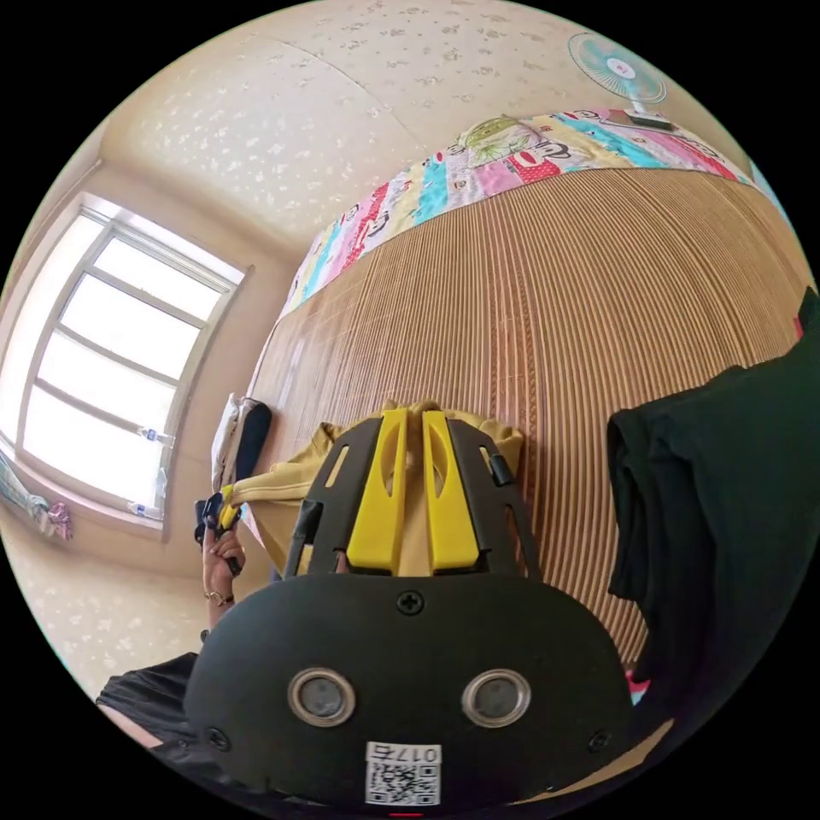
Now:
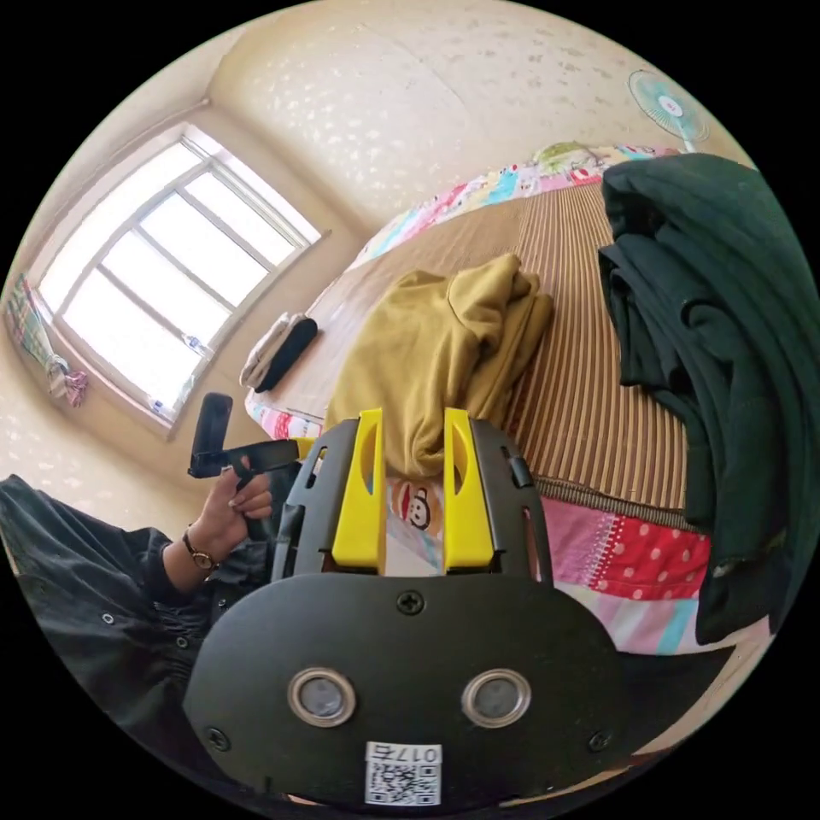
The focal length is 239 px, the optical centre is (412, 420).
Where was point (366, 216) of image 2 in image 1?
[286, 239]
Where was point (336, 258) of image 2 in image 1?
[267, 294]
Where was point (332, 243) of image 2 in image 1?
[259, 279]
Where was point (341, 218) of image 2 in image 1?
[260, 248]
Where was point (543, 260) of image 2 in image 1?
[524, 343]
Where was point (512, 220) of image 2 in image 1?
[462, 252]
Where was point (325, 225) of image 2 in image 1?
[245, 262]
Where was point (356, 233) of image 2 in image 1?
[281, 261]
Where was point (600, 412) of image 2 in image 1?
[593, 587]
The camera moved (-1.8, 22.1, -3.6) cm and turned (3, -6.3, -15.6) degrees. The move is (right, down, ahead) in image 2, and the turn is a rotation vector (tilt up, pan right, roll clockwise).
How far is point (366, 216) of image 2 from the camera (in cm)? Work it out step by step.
Match in image 1: (286, 239)
Lens distortion: too large to triangulate
Estimated depth ≈ 146.7 cm
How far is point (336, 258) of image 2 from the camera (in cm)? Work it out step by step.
Match in image 1: (267, 294)
Lens distortion: too large to triangulate
Estimated depth ≈ 158.6 cm
